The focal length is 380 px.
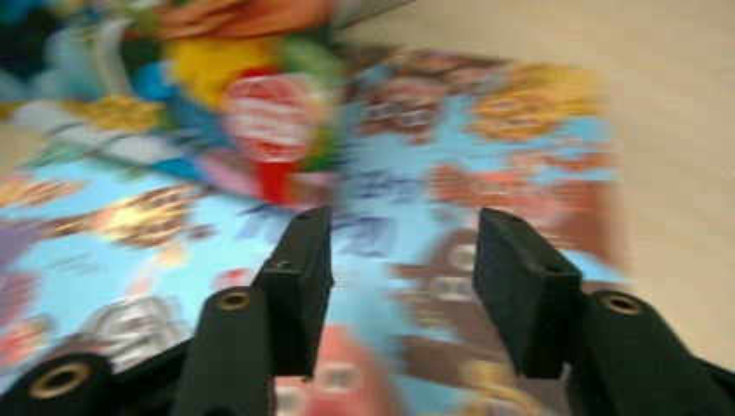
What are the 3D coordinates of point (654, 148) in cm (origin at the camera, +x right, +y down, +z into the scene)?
(16.5, -3.4, 21.4)

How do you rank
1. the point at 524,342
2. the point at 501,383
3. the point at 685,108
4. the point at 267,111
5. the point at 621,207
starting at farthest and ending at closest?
the point at 685,108 → the point at 621,207 → the point at 267,111 → the point at 501,383 → the point at 524,342

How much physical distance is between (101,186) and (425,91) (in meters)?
0.165

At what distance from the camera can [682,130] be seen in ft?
0.726

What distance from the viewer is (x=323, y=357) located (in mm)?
122

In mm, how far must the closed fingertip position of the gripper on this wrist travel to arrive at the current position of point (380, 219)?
42

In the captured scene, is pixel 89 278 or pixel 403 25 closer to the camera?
pixel 89 278

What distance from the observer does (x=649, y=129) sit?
22.4 cm

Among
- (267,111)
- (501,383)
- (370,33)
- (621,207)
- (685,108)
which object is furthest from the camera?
(370,33)

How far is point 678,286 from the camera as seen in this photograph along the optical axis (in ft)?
0.539

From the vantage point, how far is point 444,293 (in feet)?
0.442

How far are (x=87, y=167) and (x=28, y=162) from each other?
3.2 cm

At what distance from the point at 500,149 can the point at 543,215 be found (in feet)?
0.129

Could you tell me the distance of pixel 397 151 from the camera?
0.177m

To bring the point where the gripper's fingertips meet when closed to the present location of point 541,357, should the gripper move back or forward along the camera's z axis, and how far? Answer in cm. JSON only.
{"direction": "back", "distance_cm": 3.9}

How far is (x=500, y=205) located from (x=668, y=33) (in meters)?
0.250

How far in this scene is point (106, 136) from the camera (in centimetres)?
18.2

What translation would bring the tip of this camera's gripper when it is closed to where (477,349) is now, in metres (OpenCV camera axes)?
(0.027, 0.040, 0.011)

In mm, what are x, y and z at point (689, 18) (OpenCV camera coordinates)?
(253, -149, 295)

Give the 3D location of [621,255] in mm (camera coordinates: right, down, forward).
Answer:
(119, 22, 175)

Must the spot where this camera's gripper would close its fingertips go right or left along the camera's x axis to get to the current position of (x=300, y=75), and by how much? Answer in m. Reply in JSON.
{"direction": "left", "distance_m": 0.032}

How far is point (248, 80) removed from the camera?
135 mm

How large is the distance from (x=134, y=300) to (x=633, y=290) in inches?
8.00

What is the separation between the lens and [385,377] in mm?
119

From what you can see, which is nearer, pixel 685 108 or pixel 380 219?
pixel 380 219

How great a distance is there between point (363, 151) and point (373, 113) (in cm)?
2.8

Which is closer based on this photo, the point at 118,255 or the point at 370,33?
the point at 118,255
